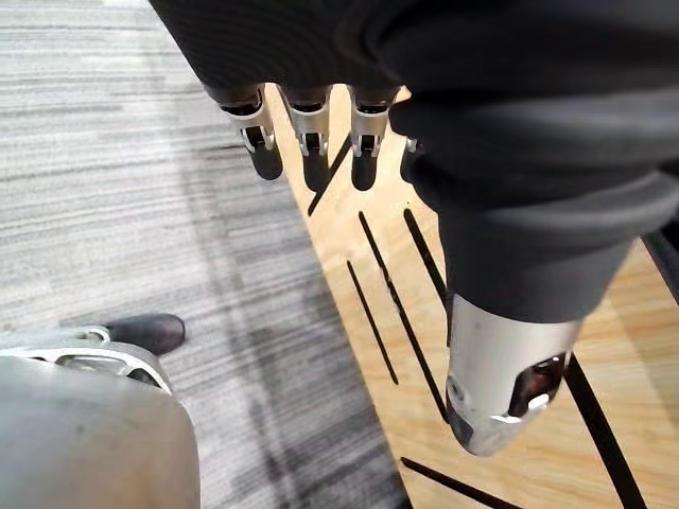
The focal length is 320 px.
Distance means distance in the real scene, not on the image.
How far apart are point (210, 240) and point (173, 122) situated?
25.3 cm

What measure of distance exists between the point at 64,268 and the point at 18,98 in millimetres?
328

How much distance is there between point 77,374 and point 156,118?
589 millimetres

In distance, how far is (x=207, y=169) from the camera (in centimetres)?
60.8

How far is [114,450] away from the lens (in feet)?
0.471

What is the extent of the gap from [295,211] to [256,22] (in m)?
0.583

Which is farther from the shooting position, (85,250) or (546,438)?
(85,250)

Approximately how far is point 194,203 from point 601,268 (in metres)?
0.621

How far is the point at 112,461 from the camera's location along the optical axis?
0.140m

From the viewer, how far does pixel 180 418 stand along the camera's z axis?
0.187 meters

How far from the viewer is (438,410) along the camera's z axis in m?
0.337

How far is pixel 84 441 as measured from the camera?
0.139 metres

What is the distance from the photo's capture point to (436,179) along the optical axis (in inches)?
2.63

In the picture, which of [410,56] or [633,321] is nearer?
[410,56]

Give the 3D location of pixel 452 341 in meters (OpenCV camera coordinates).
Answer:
(0.031, 0.024, 0.095)

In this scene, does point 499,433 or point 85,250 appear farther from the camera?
point 85,250

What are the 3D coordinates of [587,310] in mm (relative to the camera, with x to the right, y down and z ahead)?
(51, 10, 69)

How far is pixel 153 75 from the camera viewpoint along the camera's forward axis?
638 mm

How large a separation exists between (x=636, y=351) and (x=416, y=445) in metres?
0.307

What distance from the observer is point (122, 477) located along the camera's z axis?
5.40 inches

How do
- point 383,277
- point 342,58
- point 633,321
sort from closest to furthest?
1. point 342,58
2. point 633,321
3. point 383,277

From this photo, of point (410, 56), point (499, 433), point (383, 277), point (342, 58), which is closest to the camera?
point (410, 56)

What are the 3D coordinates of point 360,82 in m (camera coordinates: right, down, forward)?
(0.003, -0.047, 0.085)
